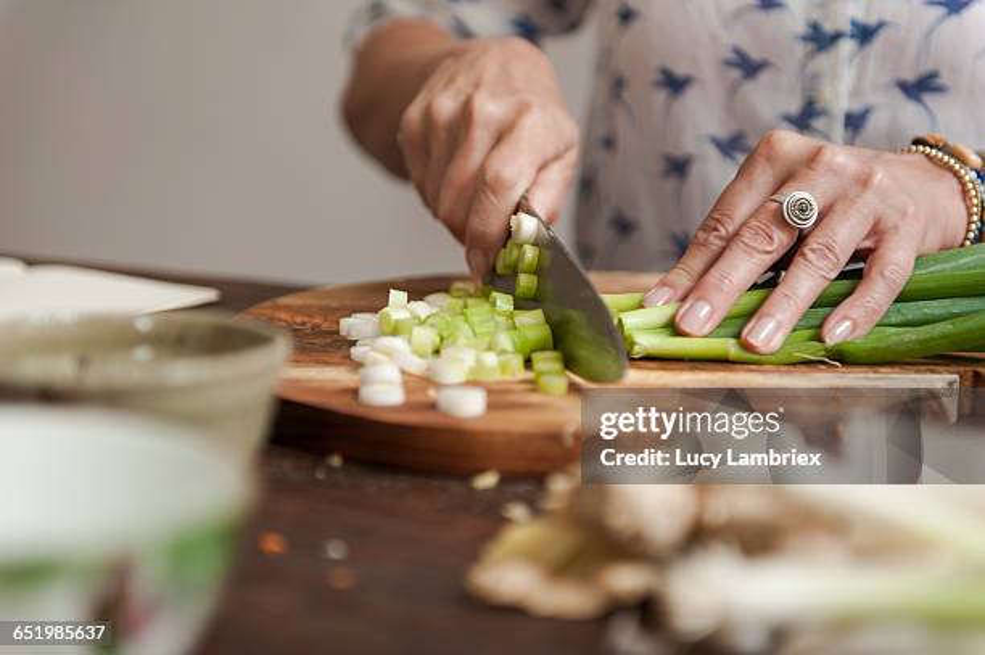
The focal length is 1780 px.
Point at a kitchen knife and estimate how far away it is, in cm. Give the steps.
Pixel: (570, 308)
Endpoints: (517, 206), (612, 380)
Size in pixels = sqrt((612 - 517)^2 + (380 - 206)^2) = 198 px
Physical size ≈ 8.7 cm
Distance from the camera = focal length * physical size / size in pixels = 1780 * 8.7 / 198 = 78.2 cm
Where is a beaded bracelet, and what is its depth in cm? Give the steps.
Pixel: (960, 174)
Endpoints: (934, 135), (980, 235)
Size in pixels = sqrt((980 - 934)^2 + (235 - 135)^2) = 110 px
Physical size ≈ 5.6 cm
Distance from the camera = focal length * physical size / size in pixels = 1780 * 5.6 / 110 = 90.6 cm
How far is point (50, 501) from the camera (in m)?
0.510
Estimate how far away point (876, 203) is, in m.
0.860
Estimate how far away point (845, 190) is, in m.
0.863
